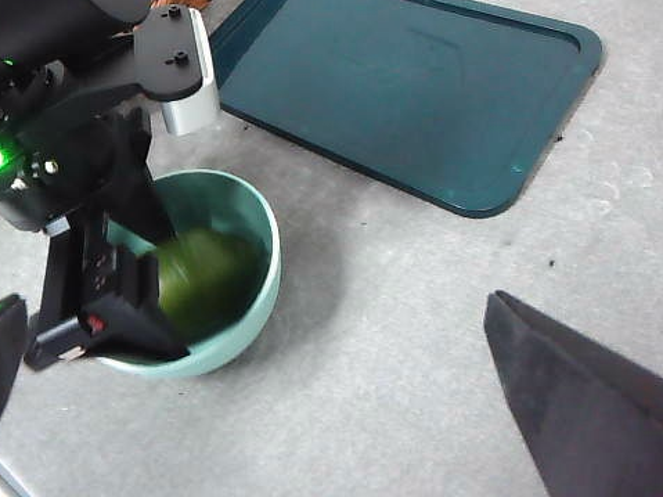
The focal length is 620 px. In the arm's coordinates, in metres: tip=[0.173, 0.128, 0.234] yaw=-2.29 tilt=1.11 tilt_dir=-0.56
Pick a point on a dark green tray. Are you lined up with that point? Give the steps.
Dark green tray: pixel (440, 94)
Going straight down, the gripper lands: below the picture
Offset right in the picture ≈ 0.068 m
Offset up in the picture ≈ 0.251 m
Picture right, in the arm's axes = (cos(yaw), sin(yaw)) = (cos(-2.29), sin(-2.29)) = (-0.659, -0.752)
Picture up, in the arm's axes = (-sin(yaw), cos(yaw)) = (0.752, -0.659)
Move = offset right * picture right + offset up * picture up = 0.068 * (-0.659, -0.752) + 0.251 * (0.752, -0.659) = (0.144, -0.217) m
Goal = tip + move = (0.173, 0.128) + (0.144, -0.217) = (0.317, -0.089) m
Length of the move = sqrt(0.144^2 + (-0.217)^2) = 0.260 m
Lined up (within 0.02 m)? 0.260 >= 0.02, so no
